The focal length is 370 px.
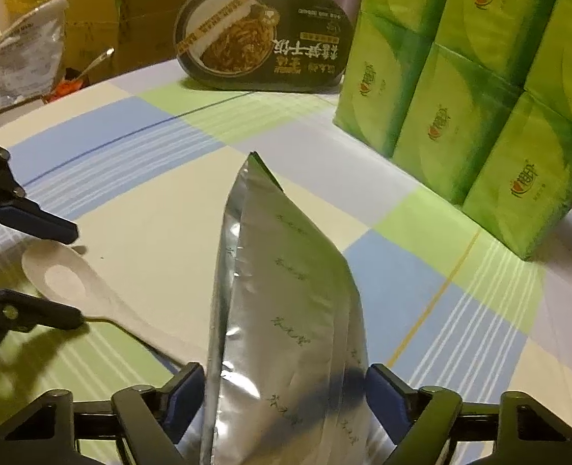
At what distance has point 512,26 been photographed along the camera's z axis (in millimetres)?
223

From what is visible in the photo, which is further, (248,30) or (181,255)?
(248,30)

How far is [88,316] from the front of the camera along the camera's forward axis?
0.185m

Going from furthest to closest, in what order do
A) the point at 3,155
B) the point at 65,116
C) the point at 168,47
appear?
the point at 168,47, the point at 65,116, the point at 3,155

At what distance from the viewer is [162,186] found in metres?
0.275

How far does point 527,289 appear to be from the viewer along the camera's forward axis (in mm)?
266

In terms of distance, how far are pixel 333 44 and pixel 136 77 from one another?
23.8 centimetres

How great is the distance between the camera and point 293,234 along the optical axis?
16.2 cm

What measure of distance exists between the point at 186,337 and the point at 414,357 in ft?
0.424

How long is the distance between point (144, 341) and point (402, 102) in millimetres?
291

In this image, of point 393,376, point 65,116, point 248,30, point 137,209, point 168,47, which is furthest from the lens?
point 168,47

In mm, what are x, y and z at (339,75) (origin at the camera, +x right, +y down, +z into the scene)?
(67, -199, 451)

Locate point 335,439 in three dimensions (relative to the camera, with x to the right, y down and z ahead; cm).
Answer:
(1.6, 6.6, 10.9)

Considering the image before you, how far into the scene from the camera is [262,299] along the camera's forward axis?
5.03 inches

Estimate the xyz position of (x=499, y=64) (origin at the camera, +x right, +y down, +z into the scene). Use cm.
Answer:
(16.6, -13.7, 24.7)

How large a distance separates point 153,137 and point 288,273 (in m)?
0.238

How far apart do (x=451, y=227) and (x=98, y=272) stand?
27.2cm

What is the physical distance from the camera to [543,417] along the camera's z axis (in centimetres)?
6.4

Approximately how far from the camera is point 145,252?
22.7cm

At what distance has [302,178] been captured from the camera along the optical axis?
0.312 metres

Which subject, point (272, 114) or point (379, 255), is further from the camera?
point (272, 114)

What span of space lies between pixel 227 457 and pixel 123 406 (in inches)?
1.32
